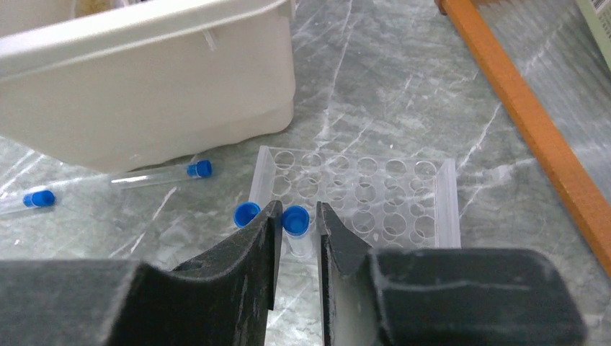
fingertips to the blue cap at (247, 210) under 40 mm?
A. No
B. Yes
B

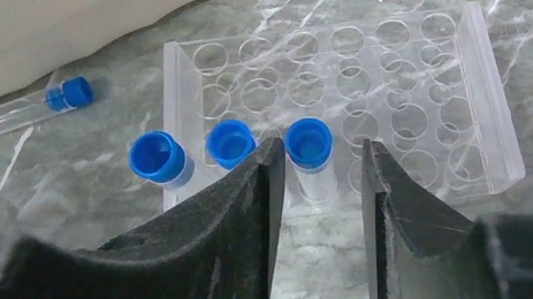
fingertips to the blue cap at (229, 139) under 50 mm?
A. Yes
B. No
A

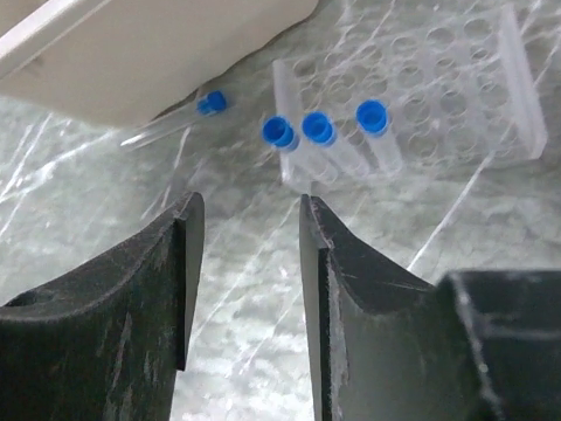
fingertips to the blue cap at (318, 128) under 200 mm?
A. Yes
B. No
A

